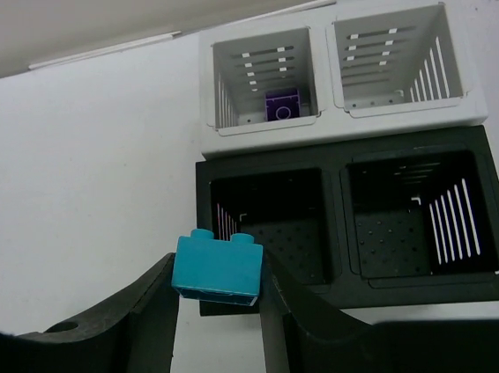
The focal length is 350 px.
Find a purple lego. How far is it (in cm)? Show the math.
Pixel: (281, 103)
Edge pixels: (266, 106), (299, 102)
Span in the image = sqrt((299 - 266)^2 + (106 - 102)^2) = 33 px
Physical span ≈ 3.0 cm
Depth = focal length * physical span / span in the image = 350 * 3.0 / 33 = 31.8 cm
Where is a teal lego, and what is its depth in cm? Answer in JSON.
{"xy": [213, 270], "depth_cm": 12.6}
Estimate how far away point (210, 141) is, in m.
0.250
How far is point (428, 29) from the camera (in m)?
0.258
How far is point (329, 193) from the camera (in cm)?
22.3
